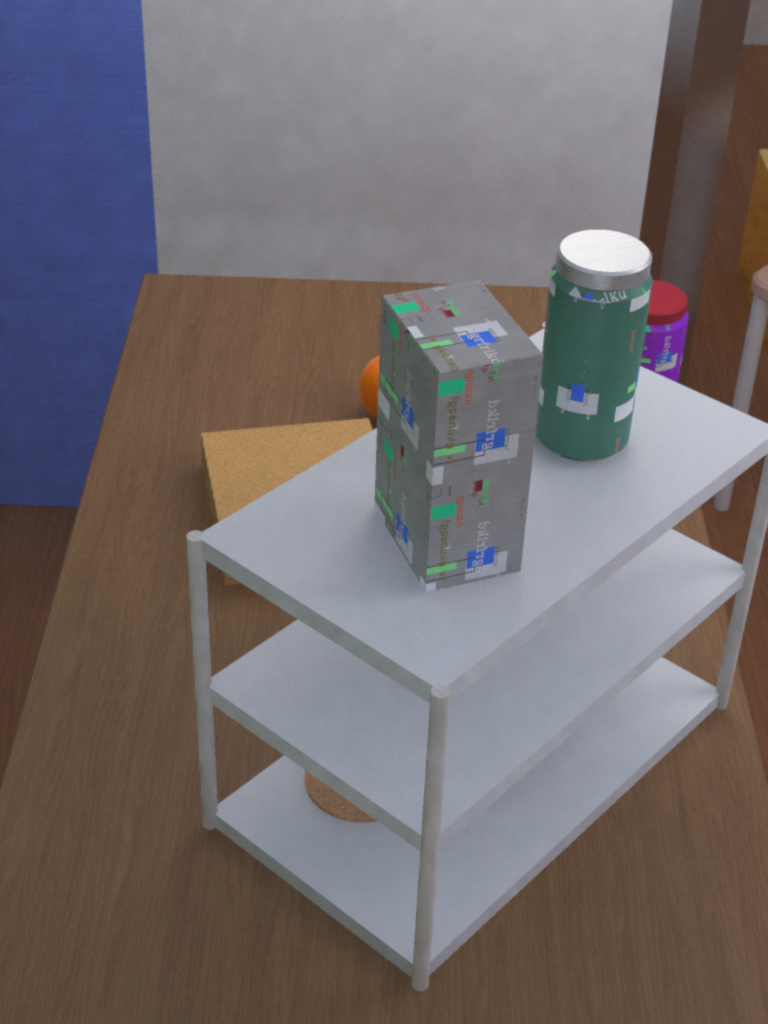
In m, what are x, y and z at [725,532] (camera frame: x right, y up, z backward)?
(0.600, -0.036, -2.789)

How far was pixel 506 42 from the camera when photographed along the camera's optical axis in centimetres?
192.4

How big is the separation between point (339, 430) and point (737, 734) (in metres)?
0.51

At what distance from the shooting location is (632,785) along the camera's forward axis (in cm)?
127.3

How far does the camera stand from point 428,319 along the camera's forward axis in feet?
3.17

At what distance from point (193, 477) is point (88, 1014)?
2.061 feet

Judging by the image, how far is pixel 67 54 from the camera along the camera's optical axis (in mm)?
2292

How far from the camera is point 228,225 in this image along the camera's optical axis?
2078mm

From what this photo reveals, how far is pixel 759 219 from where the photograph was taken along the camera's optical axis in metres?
3.37

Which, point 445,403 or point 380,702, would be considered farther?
point 380,702

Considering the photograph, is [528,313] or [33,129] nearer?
[528,313]

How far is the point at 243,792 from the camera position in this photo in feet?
4.05

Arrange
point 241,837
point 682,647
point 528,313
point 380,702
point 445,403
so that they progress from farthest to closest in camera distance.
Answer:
point 528,313 > point 682,647 > point 241,837 > point 380,702 > point 445,403

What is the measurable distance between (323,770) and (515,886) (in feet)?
0.65

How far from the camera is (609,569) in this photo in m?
1.06

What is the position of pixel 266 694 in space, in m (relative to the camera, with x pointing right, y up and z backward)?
(-0.084, -0.130, -1.131)

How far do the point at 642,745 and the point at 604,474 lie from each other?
274mm

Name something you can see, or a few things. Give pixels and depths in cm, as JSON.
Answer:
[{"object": "box", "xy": [455, 432], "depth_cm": 94.8}]
